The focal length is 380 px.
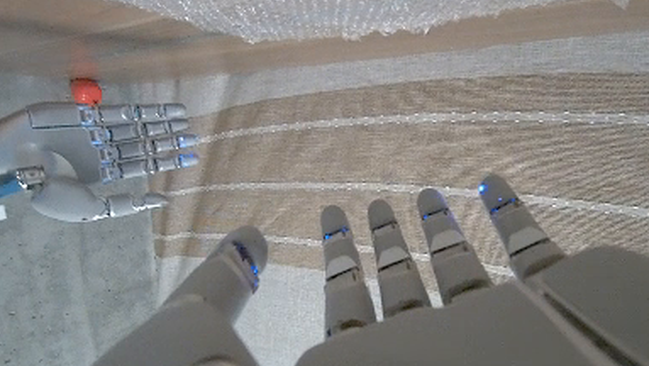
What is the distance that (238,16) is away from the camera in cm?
37.9

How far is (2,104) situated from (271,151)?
56.4 cm

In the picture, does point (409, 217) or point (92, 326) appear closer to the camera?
point (409, 217)

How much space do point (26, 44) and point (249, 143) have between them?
38.5 cm

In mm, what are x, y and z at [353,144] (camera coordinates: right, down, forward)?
(53, -61, 690)

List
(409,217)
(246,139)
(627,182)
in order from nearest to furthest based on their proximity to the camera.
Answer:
1. (627,182)
2. (409,217)
3. (246,139)

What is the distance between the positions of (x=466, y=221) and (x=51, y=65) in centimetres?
77.5

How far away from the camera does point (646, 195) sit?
18.69 inches

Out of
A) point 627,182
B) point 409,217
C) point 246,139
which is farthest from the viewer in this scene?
point 246,139

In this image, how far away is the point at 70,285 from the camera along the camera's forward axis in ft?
3.023

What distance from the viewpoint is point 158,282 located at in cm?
107.8

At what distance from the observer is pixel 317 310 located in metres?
0.772

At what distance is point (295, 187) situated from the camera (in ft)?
2.517

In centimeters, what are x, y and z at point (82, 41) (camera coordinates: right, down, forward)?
(-32.6, -17.3, 53.4)

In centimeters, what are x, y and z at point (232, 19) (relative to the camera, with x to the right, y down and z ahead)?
(-9.1, -14.8, 39.2)

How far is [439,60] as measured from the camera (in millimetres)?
596

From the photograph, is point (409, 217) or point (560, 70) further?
point (409, 217)

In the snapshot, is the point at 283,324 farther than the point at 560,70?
Yes

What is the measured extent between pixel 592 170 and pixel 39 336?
113.6cm

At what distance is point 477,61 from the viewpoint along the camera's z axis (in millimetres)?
567

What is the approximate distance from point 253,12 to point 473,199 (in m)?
0.408

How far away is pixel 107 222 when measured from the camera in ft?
3.262

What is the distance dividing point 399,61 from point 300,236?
0.361 m
